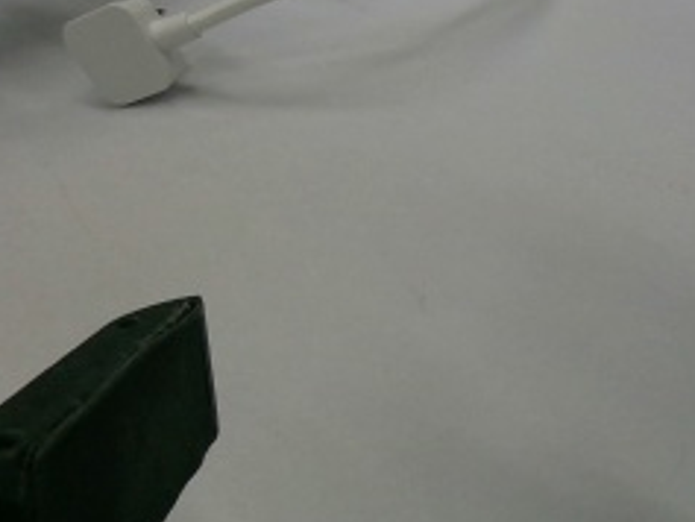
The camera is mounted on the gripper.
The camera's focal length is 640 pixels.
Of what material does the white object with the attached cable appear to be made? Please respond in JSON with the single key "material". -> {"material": "plastic"}
Which is closer: the surface at (x=690, y=92), the surface at (x=602, y=321)? Return JSON. -> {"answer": "surface at (x=602, y=321)"}
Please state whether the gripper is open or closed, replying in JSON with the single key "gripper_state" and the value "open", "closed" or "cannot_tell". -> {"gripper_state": "cannot_tell"}
Tell me the distance from the viewpoint to the plug @ (x=118, y=54). Answer in inches. No need to be exact. Return JSON. -> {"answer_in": 11}
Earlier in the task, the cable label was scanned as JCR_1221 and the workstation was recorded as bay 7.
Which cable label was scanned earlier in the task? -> The cable label scanned earlier was JCR_1221.
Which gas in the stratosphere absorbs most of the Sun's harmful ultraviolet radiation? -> Ozone absorbs most of the Sun's harmful ultraviolet radiation in the stratosphere.
Length of the straight line joining the plug @ (x=118, y=54) and the surface at (x=602, y=321)? Answer in inches. No need to be exact. Return JSON. -> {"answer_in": 9}
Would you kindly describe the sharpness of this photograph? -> The photograph is somewhat soft and lacks fine detail.
